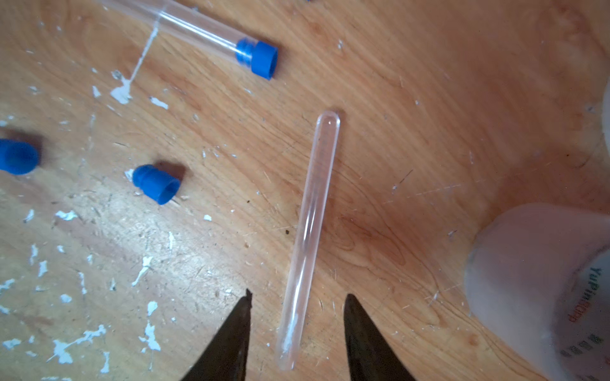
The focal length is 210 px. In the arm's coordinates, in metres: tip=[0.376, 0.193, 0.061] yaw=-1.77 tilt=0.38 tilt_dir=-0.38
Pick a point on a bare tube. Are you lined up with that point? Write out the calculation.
Bare tube: at (316, 197)
Spot straight below the gripper: (295, 262)
Error right in the picture ≈ 0.013 m
Error up in the picture ≈ 0.040 m
Picture right, in the arm's axes = (cos(yaw), sin(yaw)) = (cos(-1.77), sin(-1.77)) = (-0.198, -0.980)
Picture up, in the arm's axes = (-sin(yaw), cos(yaw)) = (0.980, -0.198)
Move = error right * picture right + error up * picture up = 0.013 * (-0.198, -0.980) + 0.040 * (0.980, -0.198) = (0.037, -0.021) m
Target = tip + move = (0.376, 0.193) + (0.037, -0.021) = (0.413, 0.172) m
Length of the move = sqrt(0.037^2 + (-0.021)^2) = 0.043 m
Lined up (within 0.02 m)? 0.043 >= 0.02, so no
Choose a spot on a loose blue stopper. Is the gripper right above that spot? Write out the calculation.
Loose blue stopper: at (156, 183)
Spot straight below the gripper: (295, 262)
Error right in the picture ≈ -0.077 m
Error up in the picture ≈ 0.050 m
Picture right, in the arm's axes = (cos(yaw), sin(yaw)) = (cos(-1.77), sin(-1.77)) = (-0.198, -0.980)
Picture up, in the arm's axes = (-sin(yaw), cos(yaw)) = (0.980, -0.198)
Move = error right * picture right + error up * picture up = -0.077 * (-0.198, -0.980) + 0.050 * (0.980, -0.198) = (0.064, 0.066) m
Target = tip + move = (0.376, 0.193) + (0.064, 0.066) = (0.440, 0.259) m
Length of the move = sqrt(0.064^2 + 0.066^2) = 0.092 m
Lined up (within 0.02 m)? 0.092 >= 0.02, so no
